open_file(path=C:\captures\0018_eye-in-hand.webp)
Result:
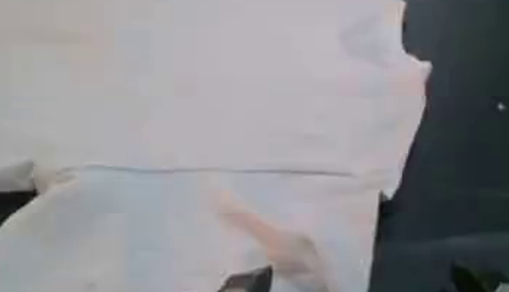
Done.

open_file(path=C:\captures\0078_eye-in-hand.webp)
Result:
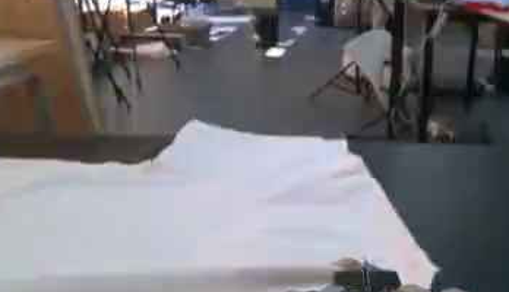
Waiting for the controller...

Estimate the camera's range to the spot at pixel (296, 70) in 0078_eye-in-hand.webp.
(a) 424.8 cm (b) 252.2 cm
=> (a) 424.8 cm
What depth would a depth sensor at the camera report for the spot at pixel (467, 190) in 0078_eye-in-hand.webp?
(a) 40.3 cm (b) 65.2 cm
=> (a) 40.3 cm
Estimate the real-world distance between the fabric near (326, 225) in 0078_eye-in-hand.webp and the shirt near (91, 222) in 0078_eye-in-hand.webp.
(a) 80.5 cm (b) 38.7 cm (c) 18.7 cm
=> (c) 18.7 cm
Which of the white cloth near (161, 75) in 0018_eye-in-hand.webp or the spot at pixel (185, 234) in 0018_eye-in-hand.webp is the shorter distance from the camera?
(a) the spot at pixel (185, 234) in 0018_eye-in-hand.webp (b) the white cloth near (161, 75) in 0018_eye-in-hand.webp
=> (a) the spot at pixel (185, 234) in 0018_eye-in-hand.webp
